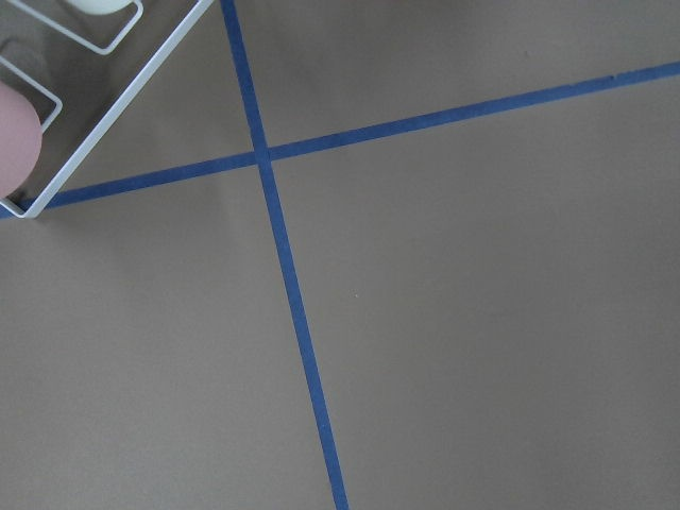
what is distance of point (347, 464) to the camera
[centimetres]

37.3

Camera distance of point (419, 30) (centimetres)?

35.6

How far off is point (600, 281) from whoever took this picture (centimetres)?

37.3

